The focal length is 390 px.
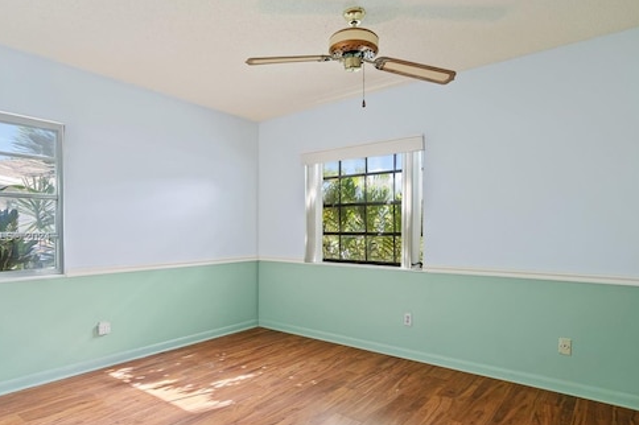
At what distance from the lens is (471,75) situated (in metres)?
3.52

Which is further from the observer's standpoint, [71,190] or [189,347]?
[189,347]

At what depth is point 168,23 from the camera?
8.63ft

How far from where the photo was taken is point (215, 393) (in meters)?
2.87

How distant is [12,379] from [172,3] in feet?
9.59

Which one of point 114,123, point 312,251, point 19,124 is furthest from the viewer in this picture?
point 312,251

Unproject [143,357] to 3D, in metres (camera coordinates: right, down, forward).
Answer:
(-1.70, 1.40, 3.64)

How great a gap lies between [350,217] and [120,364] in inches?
106

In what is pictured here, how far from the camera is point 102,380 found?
10.1 feet

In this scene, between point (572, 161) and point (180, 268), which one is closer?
point (572, 161)

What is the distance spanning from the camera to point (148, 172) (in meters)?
3.83

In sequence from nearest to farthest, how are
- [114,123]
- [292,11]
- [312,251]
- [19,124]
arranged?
[292,11]
[19,124]
[114,123]
[312,251]

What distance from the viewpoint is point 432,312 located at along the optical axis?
11.9ft

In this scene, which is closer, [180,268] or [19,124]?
[19,124]

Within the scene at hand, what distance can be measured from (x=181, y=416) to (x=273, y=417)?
617 mm

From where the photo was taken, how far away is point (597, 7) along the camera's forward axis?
8.44 ft

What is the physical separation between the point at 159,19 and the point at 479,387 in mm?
3504

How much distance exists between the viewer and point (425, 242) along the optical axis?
12.2 ft

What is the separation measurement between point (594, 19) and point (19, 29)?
3.82 m

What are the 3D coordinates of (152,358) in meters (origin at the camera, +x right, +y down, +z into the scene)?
(-1.60, 1.40, 3.63)

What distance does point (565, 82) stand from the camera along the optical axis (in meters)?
3.10

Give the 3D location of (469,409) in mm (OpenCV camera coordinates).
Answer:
(1023, 1359, 2667)

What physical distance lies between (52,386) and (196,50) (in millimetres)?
2837
